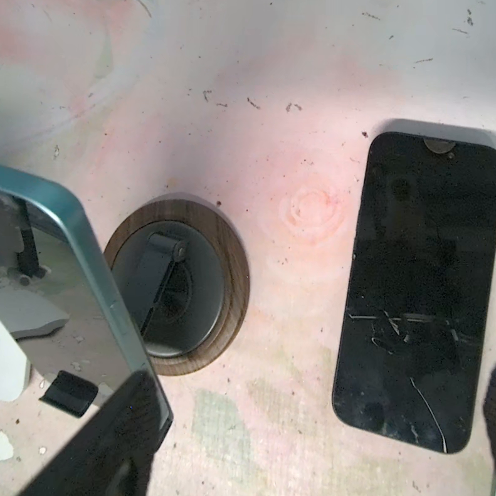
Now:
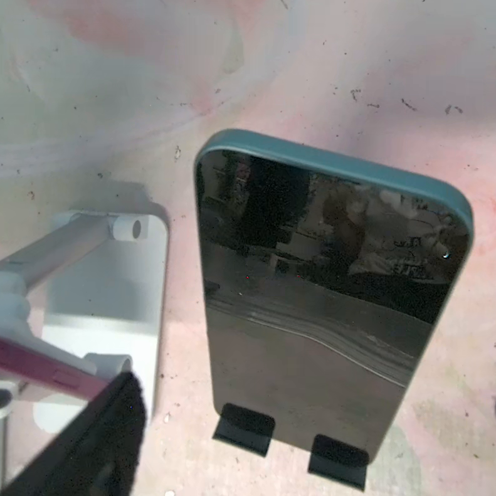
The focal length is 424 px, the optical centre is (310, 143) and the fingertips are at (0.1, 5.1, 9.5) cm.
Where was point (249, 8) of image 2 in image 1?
[119, 18]
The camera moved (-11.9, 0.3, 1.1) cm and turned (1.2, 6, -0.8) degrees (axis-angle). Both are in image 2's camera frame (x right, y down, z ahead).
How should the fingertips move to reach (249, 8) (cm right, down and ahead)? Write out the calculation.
Match in image 1: (119, 18)
Lens distortion: small
With the camera's turn undone = (119, 18) rotated by (-1.2, -6, 0.8) degrees = (66, 18)
Shift in x = 66 - 249 = -183 px
Pixels from centre = 66 - 310 = -244 px
Depth = (focal length · move right - pixels from centre · move ahead) / shift = (424 · (-11.9) - (-244) · 1.1) / (-183) = (-5045.6 - (-268.4)) / (-183) = -4777.2 / (-183) = 26.1 cm
Right of the camera ≈ -3.7 cm
Down from the camera ≈ -7.8 cm
From the fingertips = (right, down, depth) - fingertips = (-3.7, -7.8, 26.1) - (0.1, 5.1, 9.5) = (-3.8, -12.9, 16.6) cm
Would closing now pinch that exact spot? no
